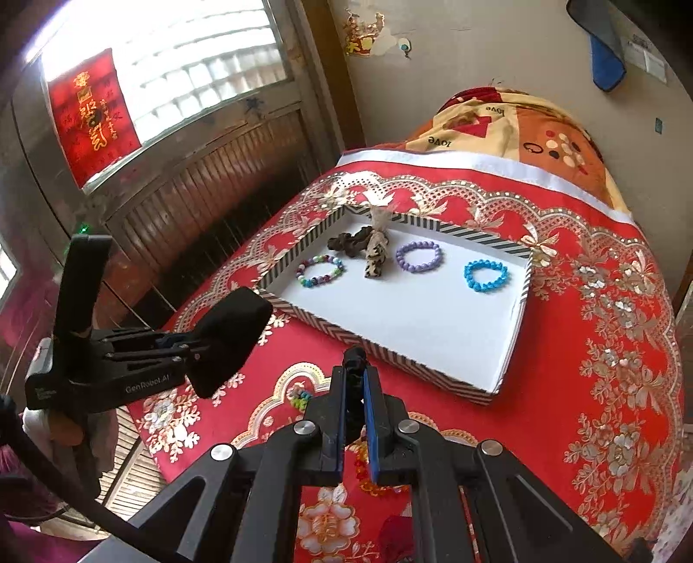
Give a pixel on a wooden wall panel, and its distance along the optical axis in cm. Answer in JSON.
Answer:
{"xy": [195, 204], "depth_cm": 51.1}

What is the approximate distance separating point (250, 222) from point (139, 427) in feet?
1.856

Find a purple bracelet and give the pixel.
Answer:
(419,257)

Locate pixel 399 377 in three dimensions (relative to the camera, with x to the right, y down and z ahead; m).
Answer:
(0.054, 0.075, 0.274)

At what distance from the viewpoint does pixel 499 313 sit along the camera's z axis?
292mm

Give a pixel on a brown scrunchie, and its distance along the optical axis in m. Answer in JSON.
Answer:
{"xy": [351, 243], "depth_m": 0.407}

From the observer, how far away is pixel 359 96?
0.725 metres

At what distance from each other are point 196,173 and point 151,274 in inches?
9.85

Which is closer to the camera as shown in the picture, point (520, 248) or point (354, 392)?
point (354, 392)

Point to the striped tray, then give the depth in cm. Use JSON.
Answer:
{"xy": [390, 351], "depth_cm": 25.3}

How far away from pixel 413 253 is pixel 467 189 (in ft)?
0.620

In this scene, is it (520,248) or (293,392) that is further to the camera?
(520,248)

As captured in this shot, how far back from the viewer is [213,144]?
1.571ft

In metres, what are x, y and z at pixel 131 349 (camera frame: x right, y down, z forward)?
(-0.179, 0.035, 0.165)

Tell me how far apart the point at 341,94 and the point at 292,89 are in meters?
0.204

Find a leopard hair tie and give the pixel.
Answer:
(376, 256)

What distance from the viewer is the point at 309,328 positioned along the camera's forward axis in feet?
1.124

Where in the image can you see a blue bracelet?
(485, 275)

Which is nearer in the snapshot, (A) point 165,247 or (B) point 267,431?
(B) point 267,431

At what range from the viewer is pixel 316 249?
1.428ft

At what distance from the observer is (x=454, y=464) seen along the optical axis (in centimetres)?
6.0

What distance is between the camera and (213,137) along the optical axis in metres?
0.471

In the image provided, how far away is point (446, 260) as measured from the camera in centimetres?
36.6
